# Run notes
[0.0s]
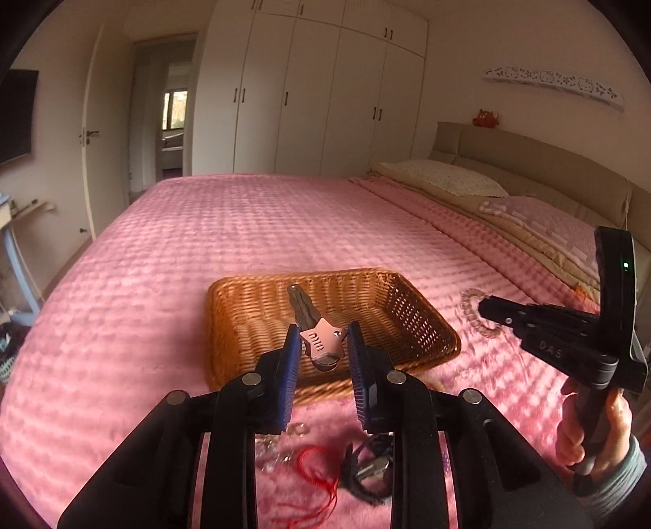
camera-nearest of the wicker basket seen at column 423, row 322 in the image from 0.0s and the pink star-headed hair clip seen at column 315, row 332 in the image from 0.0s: The pink star-headed hair clip
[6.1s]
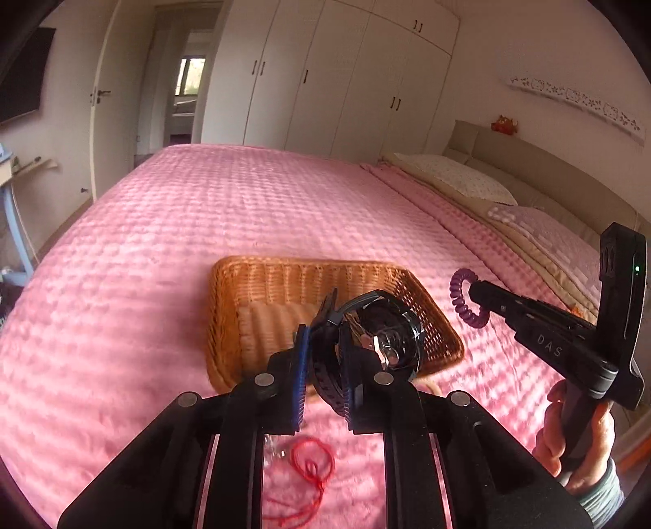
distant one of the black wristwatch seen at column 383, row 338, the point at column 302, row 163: The point at column 302, row 163
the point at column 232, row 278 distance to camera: 30.3 cm
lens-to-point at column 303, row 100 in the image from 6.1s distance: 170.4 cm
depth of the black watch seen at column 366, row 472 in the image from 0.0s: 17.7 cm
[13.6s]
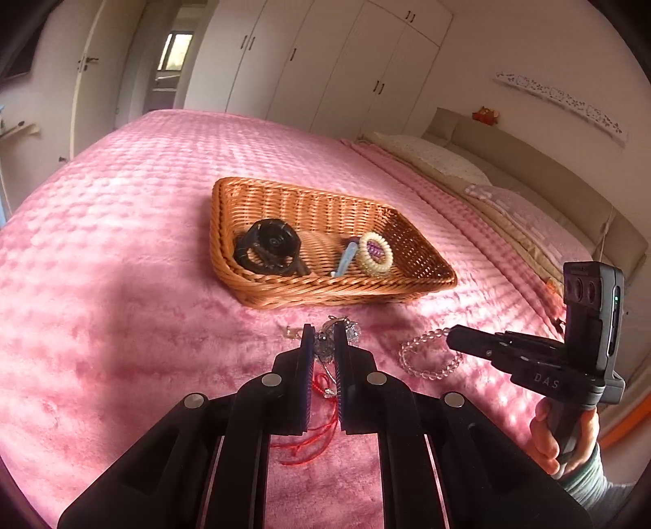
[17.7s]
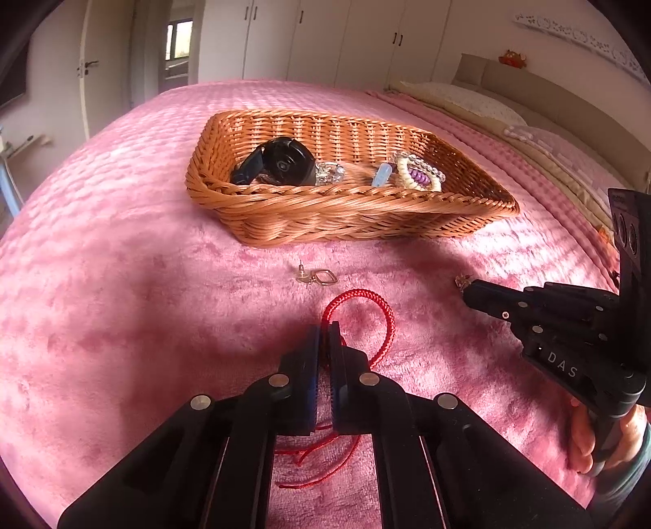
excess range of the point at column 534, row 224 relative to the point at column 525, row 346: 24.9 cm
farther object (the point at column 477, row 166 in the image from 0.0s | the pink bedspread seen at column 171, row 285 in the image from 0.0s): The point at column 477, row 166 in the image from 0.0s
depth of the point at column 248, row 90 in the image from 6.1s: 152.4 cm
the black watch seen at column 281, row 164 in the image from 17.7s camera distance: 19.0 cm
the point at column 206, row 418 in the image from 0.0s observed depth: 6.3 cm
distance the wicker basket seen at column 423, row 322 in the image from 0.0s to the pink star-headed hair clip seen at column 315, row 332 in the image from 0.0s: 24.8 cm
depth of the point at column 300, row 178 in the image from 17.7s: 18.7 cm
